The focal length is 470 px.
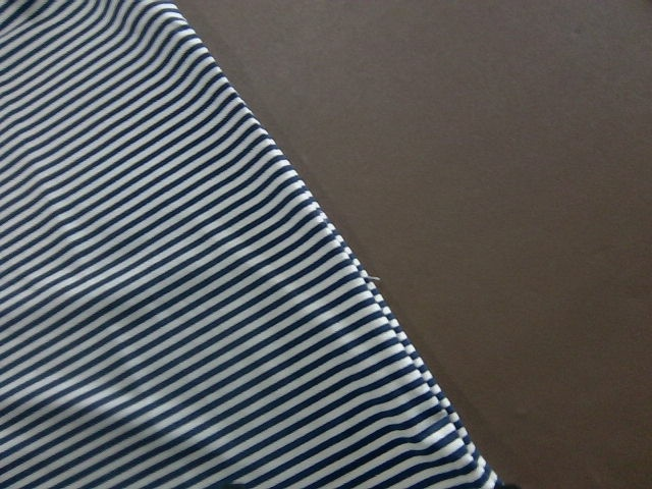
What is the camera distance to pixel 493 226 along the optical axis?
0.209 meters

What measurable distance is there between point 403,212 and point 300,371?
0.086 m

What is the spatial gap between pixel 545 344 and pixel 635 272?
0.048 m

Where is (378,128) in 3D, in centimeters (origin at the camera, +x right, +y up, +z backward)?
(2.4, 5.4, -22.4)

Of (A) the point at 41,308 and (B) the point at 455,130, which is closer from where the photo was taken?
(B) the point at 455,130

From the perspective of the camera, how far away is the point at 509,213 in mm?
209

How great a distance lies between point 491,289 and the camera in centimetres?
20.5

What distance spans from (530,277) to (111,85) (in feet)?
0.761

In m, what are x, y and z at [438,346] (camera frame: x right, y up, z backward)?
(0.049, -0.045, -0.205)

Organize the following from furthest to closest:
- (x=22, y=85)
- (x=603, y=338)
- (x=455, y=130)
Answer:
(x=22, y=85) > (x=455, y=130) > (x=603, y=338)

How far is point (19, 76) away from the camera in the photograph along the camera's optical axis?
0.868ft

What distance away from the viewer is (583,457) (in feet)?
0.624

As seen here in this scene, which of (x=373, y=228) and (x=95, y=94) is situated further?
(x=95, y=94)

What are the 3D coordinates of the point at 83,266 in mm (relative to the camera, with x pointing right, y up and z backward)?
(-126, -12, -243)

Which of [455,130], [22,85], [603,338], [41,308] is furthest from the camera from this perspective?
[22,85]

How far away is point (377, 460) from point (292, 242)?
0.101 metres

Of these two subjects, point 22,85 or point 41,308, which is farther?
point 22,85

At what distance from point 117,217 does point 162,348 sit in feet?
0.239

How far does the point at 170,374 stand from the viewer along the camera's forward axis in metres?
0.225

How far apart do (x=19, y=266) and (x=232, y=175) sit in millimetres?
128

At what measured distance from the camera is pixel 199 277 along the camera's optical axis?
0.749ft

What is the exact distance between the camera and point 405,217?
21.6 centimetres

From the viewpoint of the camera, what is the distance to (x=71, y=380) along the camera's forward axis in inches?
9.21
